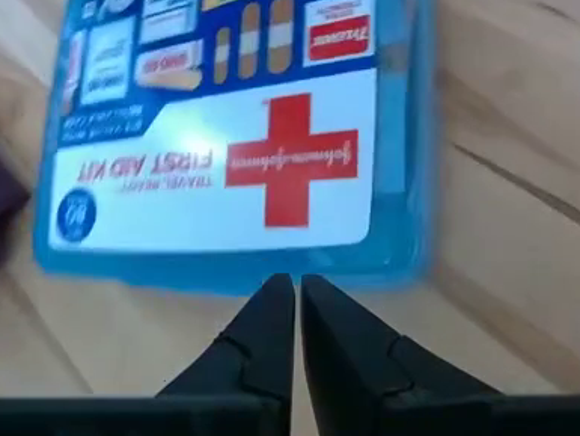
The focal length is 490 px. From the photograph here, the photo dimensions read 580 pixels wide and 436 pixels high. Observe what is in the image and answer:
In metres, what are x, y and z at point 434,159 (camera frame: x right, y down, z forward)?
(0.051, -0.021, 0.180)

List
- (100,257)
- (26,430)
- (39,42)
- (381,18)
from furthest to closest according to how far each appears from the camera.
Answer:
(39,42), (100,257), (381,18), (26,430)

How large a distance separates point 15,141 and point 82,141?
10.3 cm

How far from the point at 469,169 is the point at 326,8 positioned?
0.241 ft

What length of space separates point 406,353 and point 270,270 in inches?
3.70

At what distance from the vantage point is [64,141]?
208 millimetres

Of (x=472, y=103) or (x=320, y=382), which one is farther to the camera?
(x=472, y=103)

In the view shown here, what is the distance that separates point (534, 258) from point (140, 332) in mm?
158

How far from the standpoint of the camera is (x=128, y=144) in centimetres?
19.1

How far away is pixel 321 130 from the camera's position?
15.8cm

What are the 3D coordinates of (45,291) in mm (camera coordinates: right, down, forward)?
(-124, 38, 242)

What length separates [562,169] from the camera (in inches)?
6.43

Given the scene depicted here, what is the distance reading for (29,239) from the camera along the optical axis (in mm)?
254

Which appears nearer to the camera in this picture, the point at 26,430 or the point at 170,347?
the point at 26,430

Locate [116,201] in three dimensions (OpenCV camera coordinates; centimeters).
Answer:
(-6.8, -0.7, 19.0)

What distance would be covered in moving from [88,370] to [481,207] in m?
0.182

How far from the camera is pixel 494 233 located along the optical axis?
0.167m

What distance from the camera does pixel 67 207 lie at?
0.660 ft

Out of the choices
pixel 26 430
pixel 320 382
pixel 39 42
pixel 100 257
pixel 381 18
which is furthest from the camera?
pixel 39 42

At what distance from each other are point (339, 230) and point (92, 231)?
0.103 m

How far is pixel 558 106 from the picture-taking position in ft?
0.549

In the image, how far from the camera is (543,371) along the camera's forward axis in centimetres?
15.4

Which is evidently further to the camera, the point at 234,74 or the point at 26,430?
the point at 234,74
